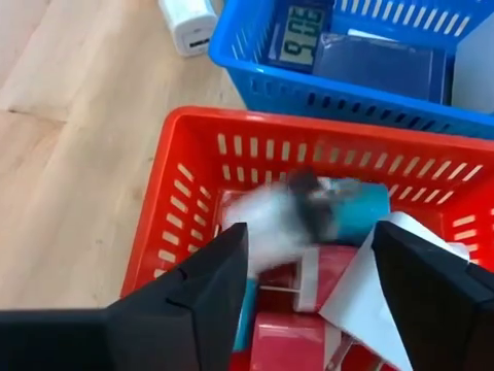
In standard image coordinates, is the x value of the red basket at column 469, row 184 less than half the image width?
[A] yes [B] no
Answer:
B
If the red basket at column 469, row 184 slid sideways at a constant speed, which way, right or left, would get it out of the photo later?
[A] right [B] left
Answer:
B
